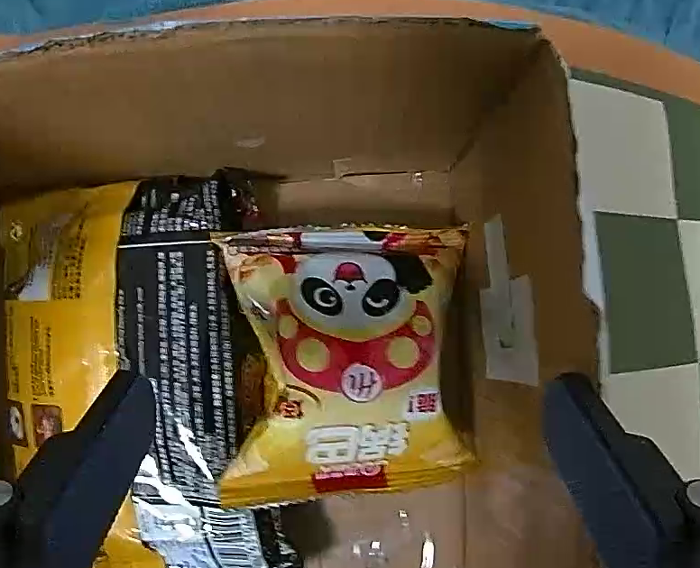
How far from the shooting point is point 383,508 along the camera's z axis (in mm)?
208

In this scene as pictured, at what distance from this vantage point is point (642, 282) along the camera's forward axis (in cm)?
24.4

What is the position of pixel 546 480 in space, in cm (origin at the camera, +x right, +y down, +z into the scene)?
(5.0, 5.2, 13.3)

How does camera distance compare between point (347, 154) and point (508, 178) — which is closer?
point (508, 178)

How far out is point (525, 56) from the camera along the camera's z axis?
0.125 meters

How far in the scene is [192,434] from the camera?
0.569 ft

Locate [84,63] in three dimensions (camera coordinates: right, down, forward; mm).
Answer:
(-64, -52, 116)

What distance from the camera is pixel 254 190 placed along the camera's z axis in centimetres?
20.4

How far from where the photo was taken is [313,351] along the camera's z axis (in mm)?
165

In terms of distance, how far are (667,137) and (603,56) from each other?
57mm

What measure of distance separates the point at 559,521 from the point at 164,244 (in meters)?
0.145

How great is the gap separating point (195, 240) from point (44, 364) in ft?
0.240

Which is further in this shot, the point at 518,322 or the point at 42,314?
the point at 42,314

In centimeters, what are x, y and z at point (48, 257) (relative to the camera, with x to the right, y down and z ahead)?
(-11.1, -0.8, 18.4)

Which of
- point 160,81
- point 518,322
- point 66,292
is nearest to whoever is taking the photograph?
point 160,81

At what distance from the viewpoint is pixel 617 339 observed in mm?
236

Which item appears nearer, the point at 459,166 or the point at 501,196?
the point at 501,196

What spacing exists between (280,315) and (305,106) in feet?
0.203

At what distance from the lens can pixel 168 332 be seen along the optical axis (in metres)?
0.176

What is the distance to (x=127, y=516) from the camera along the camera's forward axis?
17.7 cm

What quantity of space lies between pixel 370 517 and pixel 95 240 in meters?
0.147

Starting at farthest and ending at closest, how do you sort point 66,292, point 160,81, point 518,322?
point 66,292, point 518,322, point 160,81

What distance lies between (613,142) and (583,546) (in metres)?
0.209
